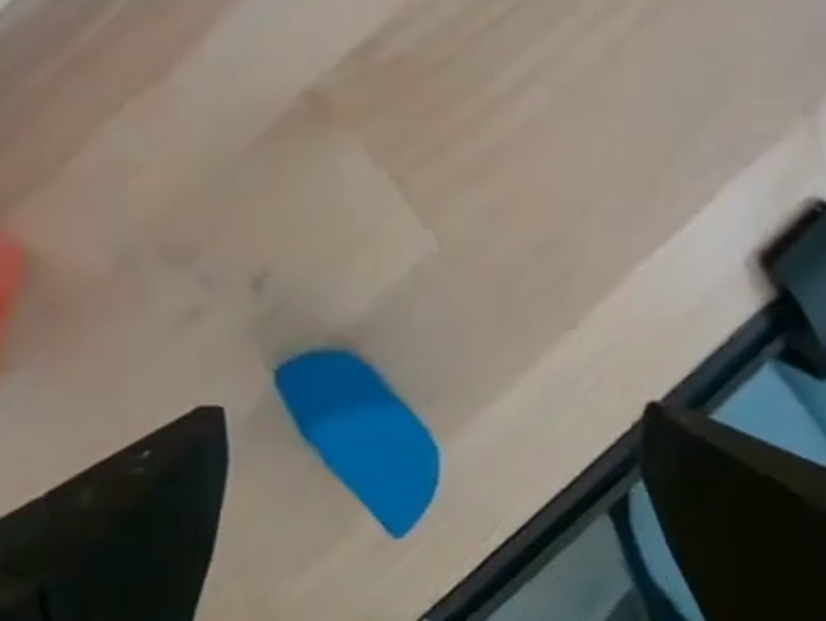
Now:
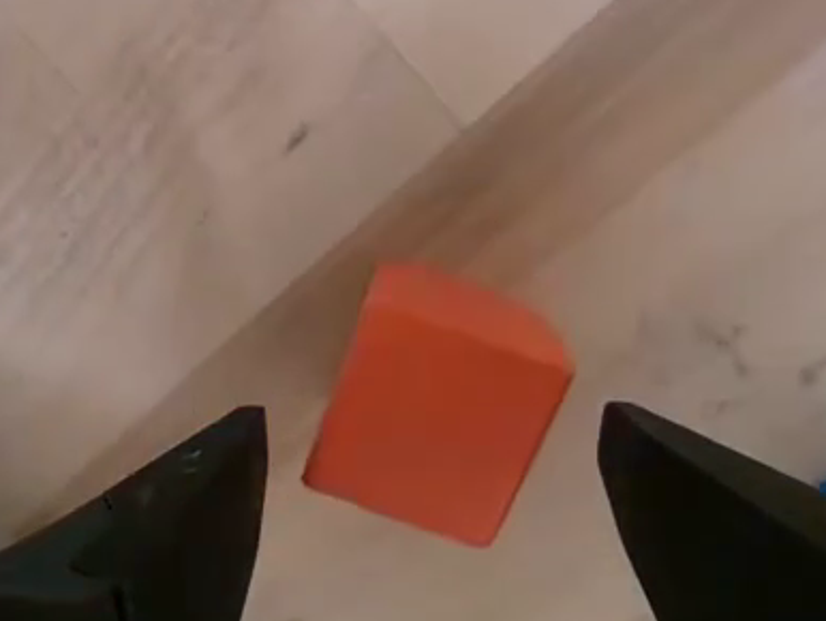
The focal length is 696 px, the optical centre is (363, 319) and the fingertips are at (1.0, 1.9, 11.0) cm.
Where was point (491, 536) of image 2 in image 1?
out of view
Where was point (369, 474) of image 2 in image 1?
out of view
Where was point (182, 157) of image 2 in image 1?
out of view
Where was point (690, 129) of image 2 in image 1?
[117, 95]
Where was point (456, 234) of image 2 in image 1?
out of view
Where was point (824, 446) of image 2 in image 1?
[279, 335]
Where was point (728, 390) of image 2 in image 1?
[197, 299]
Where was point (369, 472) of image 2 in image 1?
out of view
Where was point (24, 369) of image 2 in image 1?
out of view
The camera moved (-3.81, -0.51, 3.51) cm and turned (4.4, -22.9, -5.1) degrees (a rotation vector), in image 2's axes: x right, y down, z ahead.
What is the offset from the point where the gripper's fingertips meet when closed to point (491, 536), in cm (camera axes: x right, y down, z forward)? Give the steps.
In image 1: out of view, so can't triangulate
Depth by eye ≈ 9.9 cm
Right of the camera = (x - centre x) × depth / focal length = (491 - 363) × 9.9 / 696 = 1.8 cm
Down from the camera = (y - centre y) × depth / focal length = (536 - 319) × 9.9 / 696 = 3.1 cm
From the fingertips = (right, down, depth) - fingertips = (1.8, 3.1, 9.9) - (1.0, 1.9, 11.0) = (0.8, 1.2, -1.1) cm
Would the fingertips close on that exact spot? yes
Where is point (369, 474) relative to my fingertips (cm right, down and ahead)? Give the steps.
In image 1: out of view, so can't triangulate
Depth by eye ≈ 9.7 cm
Right of the camera = (x - centre x) × depth / focal length = (369 - 363) × 9.7 / 696 = 0.1 cm
Down from the camera = (y - centre y) × depth / focal length = (474 - 319) × 9.7 / 696 = 2.2 cm
From the fingertips = (right, down, depth) - fingertips = (0.1, 2.2, 9.7) - (1.0, 1.9, 11.0) = (-0.9, 0.3, -1.3) cm
Would the fingertips close on that exact spot? yes
